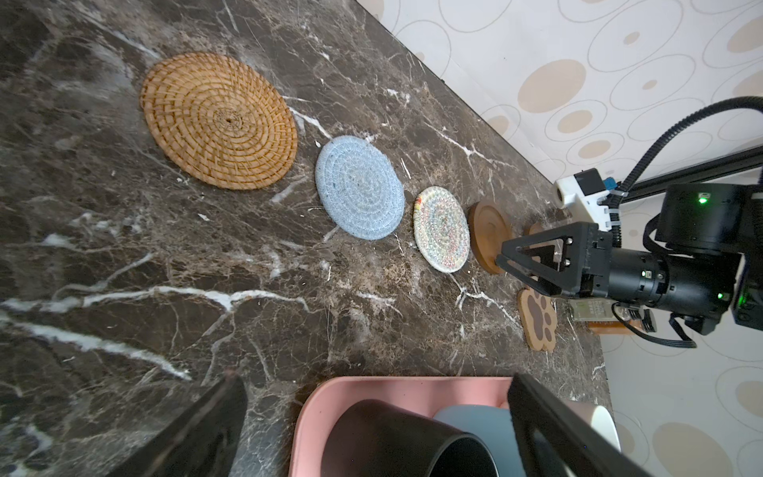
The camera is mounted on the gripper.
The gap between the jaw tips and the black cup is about 10 cm.
